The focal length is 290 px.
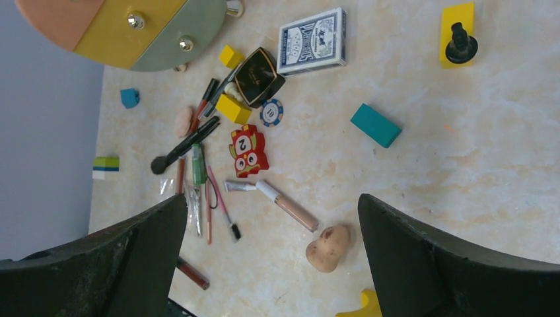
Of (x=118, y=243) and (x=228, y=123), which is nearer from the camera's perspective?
(x=118, y=243)

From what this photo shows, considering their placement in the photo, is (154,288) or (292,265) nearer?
(154,288)

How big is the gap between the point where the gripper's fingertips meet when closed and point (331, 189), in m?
0.208

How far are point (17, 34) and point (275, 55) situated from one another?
65.0cm

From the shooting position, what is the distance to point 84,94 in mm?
761

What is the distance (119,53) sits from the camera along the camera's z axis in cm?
42.2

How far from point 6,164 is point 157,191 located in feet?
1.306

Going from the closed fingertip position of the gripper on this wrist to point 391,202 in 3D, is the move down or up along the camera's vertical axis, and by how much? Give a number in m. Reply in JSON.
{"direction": "down", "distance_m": 0.024}

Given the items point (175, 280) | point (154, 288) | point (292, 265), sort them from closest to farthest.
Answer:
point (154, 288) < point (292, 265) < point (175, 280)

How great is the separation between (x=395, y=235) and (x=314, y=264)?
0.228 metres

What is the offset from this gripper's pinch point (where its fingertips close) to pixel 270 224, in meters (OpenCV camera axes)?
(-0.010, 0.069, 0.248)

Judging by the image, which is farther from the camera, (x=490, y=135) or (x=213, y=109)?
(x=213, y=109)

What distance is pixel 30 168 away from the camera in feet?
2.241

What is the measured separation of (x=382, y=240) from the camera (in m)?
0.117

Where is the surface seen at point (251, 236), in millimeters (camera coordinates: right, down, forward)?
(-42, 110, 417)

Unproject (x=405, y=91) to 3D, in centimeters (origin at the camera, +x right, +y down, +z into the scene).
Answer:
(13.3, -7.3, 30.2)

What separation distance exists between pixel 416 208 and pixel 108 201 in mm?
686

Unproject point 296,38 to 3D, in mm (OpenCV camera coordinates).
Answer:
(20, -156, 365)

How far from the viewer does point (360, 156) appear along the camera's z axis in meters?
0.327

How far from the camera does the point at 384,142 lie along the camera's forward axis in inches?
11.86

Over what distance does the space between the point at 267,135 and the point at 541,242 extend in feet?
1.018

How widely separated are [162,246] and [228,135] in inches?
13.73

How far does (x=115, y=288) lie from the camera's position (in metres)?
0.082

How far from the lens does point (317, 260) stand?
12.26 inches

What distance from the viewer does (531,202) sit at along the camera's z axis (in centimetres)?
23.8

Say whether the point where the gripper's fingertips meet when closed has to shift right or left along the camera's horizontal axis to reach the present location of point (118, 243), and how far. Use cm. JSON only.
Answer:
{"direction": "left", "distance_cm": 4.4}

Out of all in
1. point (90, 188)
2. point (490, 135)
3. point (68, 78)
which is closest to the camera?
point (490, 135)
